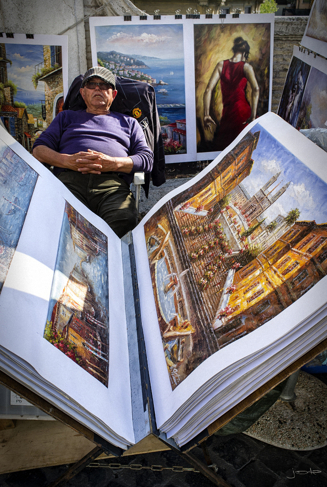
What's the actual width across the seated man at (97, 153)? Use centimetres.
53.3 centimetres
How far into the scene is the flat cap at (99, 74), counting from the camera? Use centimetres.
237.9 centimetres
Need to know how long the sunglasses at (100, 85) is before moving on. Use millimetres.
145 millimetres
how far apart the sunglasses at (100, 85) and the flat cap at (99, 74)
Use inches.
2.1 inches
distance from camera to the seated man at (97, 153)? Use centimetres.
222.2 centimetres
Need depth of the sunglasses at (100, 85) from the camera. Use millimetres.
2414 millimetres
